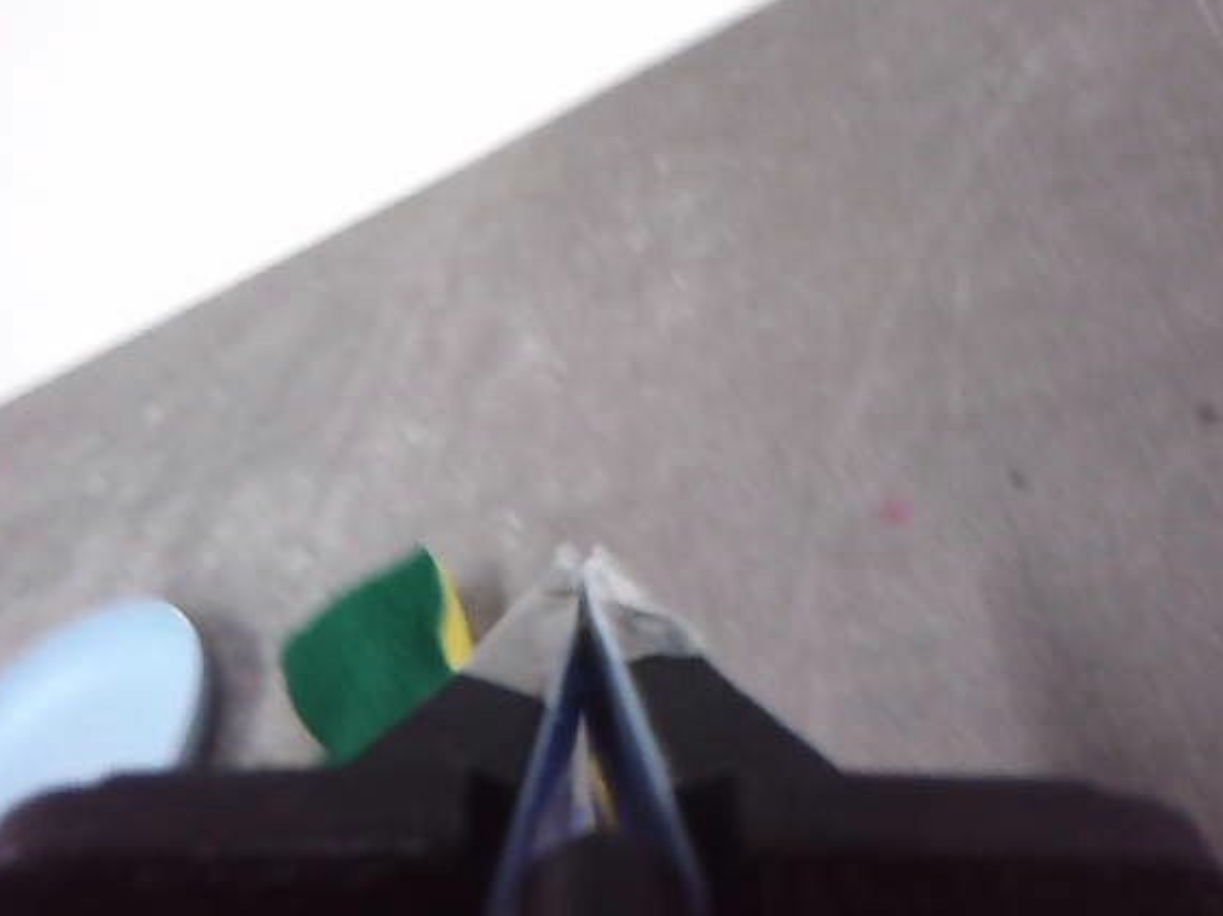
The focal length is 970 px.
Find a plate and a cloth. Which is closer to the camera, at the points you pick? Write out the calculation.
Plate: pixel (48, 724), depth ≈ 45.8 cm
Cloth: pixel (377, 678), depth ≈ 32.1 cm
Comparison: 32.1 < 45.8
Closer to the camera: cloth
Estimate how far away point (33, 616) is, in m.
0.573
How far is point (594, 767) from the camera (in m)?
0.116
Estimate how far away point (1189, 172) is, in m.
0.353
